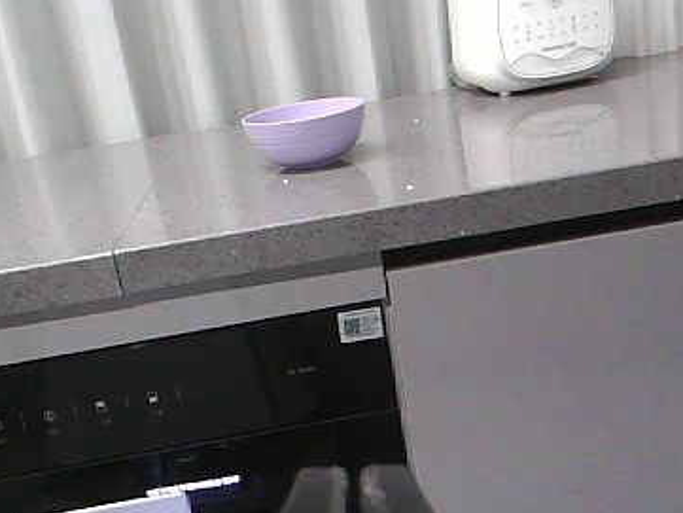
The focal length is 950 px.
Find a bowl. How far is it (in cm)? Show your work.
Position in the image: (303, 133)
Endpoints: (253, 142), (359, 126)
Size in the image = sqrt((359 - 253)^2 + (142 - 126)^2) = 107 px
Actual size: about 11.3 cm
Distance from the camera = focal length * actual size / size in the image = 950 * 11.3 / 107 = 100.3 cm
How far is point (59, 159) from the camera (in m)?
1.354
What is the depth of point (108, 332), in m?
0.849
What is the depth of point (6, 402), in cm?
86.7
